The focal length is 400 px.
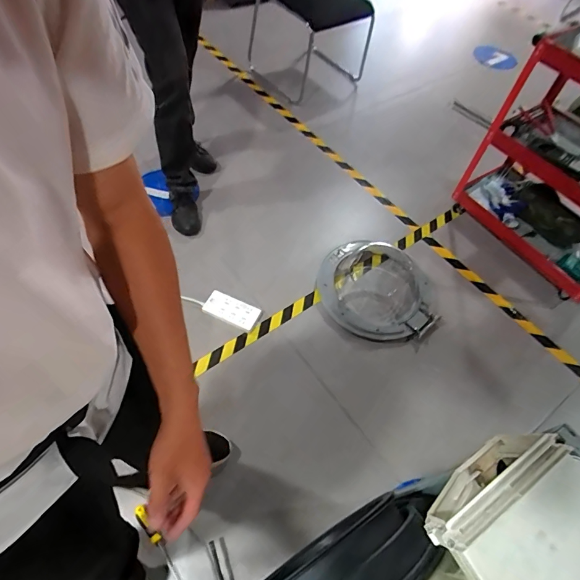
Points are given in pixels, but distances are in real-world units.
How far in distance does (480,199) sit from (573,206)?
1.227ft

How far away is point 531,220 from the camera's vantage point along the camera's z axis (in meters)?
1.542

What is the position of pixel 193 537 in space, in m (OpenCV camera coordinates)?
(-0.252, 0.644, 1.015)

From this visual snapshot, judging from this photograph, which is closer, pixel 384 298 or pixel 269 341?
pixel 269 341

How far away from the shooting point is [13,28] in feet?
0.622

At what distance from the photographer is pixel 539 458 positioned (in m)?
0.408

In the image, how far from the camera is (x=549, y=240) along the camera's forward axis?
1531 mm

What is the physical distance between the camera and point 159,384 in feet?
1.325

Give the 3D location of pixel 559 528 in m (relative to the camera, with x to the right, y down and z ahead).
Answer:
(0.261, 0.231, 0.381)

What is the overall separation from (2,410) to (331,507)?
1043mm

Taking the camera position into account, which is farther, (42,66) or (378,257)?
(378,257)

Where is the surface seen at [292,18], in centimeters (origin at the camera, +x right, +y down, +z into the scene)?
(1.2, -124.9, 183.9)

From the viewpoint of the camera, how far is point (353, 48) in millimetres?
2056

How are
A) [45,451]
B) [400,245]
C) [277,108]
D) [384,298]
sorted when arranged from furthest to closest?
[277,108] > [400,245] > [384,298] > [45,451]

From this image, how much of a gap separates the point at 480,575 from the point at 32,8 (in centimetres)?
52.6

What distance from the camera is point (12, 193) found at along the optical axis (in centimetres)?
20.4

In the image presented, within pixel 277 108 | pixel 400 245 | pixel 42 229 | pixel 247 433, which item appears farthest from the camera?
pixel 277 108

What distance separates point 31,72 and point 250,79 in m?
2.212

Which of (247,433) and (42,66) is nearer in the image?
(42,66)

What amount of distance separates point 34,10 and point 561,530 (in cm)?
56.7

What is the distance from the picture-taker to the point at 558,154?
4.566ft

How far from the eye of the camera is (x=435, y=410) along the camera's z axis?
4.018ft

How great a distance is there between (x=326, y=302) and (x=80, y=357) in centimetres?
116.9
